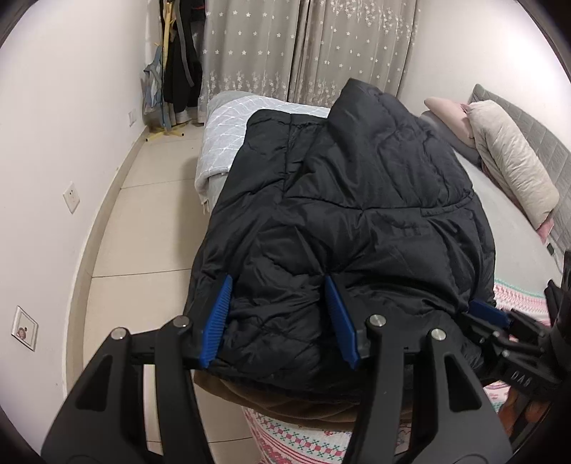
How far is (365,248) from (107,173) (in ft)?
4.11

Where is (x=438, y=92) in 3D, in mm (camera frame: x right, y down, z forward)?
(1770, -1499, 1554)

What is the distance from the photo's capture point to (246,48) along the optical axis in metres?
1.36

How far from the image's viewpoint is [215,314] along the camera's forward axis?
0.08 meters

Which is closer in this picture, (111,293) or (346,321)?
(346,321)

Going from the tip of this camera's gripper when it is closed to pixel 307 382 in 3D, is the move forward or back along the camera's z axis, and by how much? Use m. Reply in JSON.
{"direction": "back", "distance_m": 0.044}

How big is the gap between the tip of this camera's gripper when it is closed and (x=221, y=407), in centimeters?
57.1

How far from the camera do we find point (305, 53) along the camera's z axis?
1526mm

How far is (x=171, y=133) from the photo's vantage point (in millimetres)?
1517

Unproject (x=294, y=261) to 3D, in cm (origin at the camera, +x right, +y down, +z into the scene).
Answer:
(1.0, 1.8, 11.9)

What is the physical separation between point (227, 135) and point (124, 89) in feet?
3.69

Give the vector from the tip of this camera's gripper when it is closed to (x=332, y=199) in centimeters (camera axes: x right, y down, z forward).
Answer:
(3.9, -5.5, 1.6)

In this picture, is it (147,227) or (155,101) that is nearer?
(147,227)

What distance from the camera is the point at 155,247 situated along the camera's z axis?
2.609ft

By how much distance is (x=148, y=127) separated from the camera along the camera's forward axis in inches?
59.14

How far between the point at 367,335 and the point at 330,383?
4.3 centimetres

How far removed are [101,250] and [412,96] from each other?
3.17 metres

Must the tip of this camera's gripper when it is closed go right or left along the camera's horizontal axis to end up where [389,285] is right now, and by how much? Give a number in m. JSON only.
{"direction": "right", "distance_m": 0.070}

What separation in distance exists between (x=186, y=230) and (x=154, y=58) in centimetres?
146.4

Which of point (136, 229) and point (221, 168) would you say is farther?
point (136, 229)

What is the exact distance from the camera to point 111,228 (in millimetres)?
826

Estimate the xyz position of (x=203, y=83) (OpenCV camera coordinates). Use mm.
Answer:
(-607, -1210, 1458)

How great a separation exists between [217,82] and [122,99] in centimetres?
84.4

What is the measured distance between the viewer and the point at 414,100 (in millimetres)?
1894

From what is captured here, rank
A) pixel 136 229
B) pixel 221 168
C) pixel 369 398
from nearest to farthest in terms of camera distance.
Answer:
pixel 369 398 < pixel 221 168 < pixel 136 229

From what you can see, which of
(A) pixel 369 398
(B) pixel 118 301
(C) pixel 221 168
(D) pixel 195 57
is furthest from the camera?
(D) pixel 195 57

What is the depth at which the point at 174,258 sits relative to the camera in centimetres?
77.4
